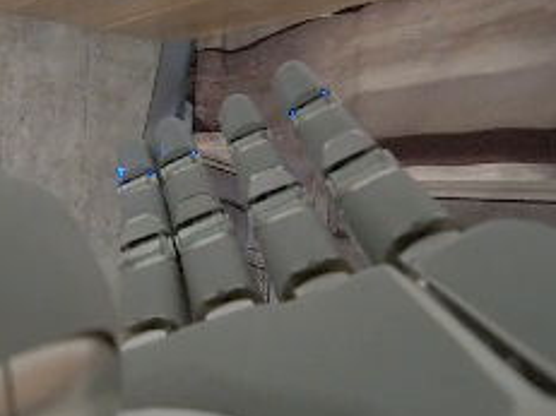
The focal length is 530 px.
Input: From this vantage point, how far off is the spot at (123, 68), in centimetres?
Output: 94.9 cm.
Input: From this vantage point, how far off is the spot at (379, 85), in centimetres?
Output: 73.6 cm.
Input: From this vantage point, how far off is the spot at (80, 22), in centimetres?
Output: 82.2 cm.
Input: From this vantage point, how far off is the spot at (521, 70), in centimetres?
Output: 62.8 cm.
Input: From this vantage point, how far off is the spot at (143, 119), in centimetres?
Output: 99.3 cm.
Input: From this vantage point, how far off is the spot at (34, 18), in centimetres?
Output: 78.0 cm.
